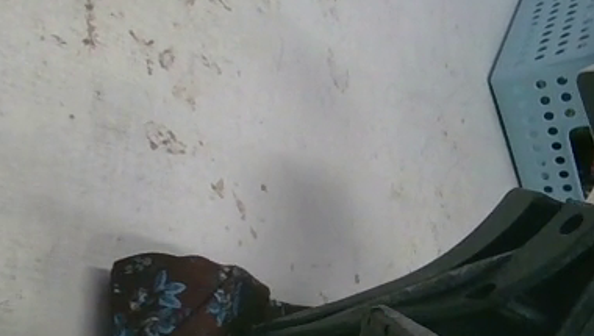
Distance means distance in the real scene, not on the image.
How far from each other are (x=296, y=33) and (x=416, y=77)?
0.498 feet

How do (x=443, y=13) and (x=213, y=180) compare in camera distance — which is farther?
(x=443, y=13)

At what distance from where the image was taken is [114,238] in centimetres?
22.6

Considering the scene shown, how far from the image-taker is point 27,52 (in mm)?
206

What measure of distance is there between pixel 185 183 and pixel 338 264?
0.123 metres

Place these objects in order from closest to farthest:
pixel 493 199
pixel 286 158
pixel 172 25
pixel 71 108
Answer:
1. pixel 71 108
2. pixel 172 25
3. pixel 286 158
4. pixel 493 199

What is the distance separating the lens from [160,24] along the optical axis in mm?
263

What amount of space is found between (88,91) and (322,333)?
112 mm

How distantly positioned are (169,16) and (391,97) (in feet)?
0.666

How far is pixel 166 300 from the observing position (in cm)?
20.2

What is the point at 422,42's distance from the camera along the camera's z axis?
0.500 metres

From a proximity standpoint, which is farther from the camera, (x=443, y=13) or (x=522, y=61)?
(x=522, y=61)

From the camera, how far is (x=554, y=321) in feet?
0.694

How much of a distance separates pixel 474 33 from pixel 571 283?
417 mm

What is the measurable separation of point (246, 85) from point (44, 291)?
14.3cm

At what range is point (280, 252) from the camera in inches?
12.30

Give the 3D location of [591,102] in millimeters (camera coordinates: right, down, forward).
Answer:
(99, -22, 256)

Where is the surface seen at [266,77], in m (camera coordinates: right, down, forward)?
(-0.016, -0.041, 0.322)

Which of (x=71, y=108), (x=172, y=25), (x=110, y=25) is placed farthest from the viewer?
(x=172, y=25)

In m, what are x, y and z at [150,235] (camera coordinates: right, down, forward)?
(-0.053, 0.024, 0.241)

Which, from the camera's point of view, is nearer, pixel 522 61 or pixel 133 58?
pixel 133 58

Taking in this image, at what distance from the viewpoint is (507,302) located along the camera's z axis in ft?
0.689

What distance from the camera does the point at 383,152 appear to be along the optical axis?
0.421 metres
